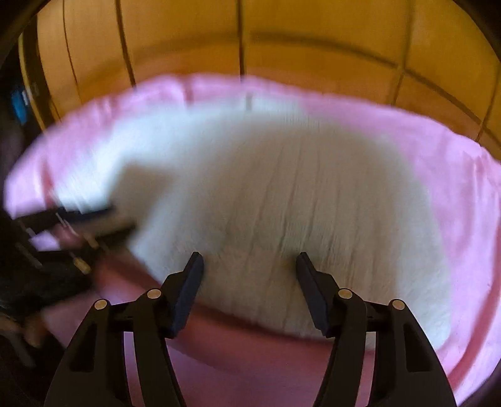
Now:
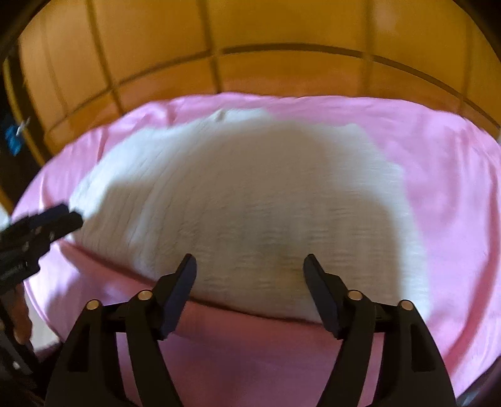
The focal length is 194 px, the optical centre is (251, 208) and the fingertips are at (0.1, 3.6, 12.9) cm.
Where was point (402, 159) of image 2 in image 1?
[426, 179]
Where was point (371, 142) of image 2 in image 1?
[398, 156]
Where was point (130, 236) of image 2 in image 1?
[140, 232]
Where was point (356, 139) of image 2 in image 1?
[384, 151]
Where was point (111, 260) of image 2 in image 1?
[120, 260]
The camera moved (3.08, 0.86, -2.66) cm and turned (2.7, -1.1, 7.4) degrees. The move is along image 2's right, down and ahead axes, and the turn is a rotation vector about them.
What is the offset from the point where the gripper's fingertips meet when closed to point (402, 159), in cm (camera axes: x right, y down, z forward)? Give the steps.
Same point in image 1: (426, 179)
Lens distortion: too large to triangulate
Depth ~ 21.5 cm
Right of the camera ~ 22.5 cm
Down from the camera ~ -7.3 cm
Offset = (right, down, depth) - fingertips = (22.5, -7.3, 21.5) - (0.1, 3.6, 12.9) = (22.4, -10.9, 8.6) cm
Would the fingertips close on that exact spot? no
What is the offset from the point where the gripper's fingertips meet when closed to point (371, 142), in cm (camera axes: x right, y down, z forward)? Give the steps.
Same point in image 1: (398, 156)
Lens distortion: too large to triangulate
Depth ~ 21.4 cm
Right of the camera ~ 16.3 cm
Down from the camera ~ -9.0 cm
Offset = (right, down, depth) - fingertips = (16.3, -9.0, 21.4) - (0.1, 3.6, 12.9) = (16.2, -12.6, 8.5) cm
Would the fingertips close on that exact spot? no
